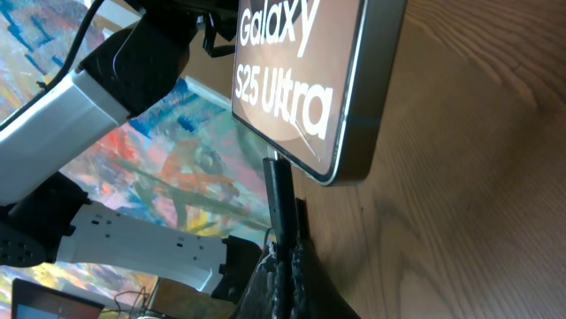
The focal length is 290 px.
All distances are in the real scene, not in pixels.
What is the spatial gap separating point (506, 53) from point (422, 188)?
20.2 cm

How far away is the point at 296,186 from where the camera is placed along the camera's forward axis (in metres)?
0.69

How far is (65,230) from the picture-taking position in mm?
332

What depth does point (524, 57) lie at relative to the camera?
1.124 ft

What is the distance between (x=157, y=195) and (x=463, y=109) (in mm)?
1083

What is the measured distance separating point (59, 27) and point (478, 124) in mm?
969

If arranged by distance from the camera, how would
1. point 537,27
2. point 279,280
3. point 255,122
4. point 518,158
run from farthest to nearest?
point 537,27 → point 518,158 → point 255,122 → point 279,280

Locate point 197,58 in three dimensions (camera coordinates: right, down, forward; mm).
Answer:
(-233, -281, 805)

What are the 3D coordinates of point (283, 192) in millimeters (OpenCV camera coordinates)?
(1, 11, 89)

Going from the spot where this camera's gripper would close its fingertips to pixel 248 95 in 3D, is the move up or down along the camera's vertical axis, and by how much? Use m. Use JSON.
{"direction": "up", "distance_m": 0.056}

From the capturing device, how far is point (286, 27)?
70 millimetres

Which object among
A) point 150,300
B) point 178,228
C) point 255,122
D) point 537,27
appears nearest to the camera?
point 255,122

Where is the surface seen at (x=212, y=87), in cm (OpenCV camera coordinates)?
(-20.1, -21.0, 85.4)

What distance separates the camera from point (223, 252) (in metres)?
0.42

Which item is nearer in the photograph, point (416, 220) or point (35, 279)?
point (416, 220)

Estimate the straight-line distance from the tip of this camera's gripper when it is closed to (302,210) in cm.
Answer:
52.3

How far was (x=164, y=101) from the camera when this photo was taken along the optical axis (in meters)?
0.89

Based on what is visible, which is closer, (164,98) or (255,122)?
(255,122)

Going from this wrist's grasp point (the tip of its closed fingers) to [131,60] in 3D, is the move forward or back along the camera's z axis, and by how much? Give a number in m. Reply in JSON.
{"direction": "forward", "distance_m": 0.122}

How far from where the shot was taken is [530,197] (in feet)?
0.90

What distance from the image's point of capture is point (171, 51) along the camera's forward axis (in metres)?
0.22

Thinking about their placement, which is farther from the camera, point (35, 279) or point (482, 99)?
point (35, 279)

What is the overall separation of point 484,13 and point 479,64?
0.322 feet

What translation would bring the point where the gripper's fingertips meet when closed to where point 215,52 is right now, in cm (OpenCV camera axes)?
(-4.7, -11.1, 11.3)

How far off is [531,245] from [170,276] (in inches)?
16.01

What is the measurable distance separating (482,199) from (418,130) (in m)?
0.15

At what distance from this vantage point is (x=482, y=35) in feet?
1.35
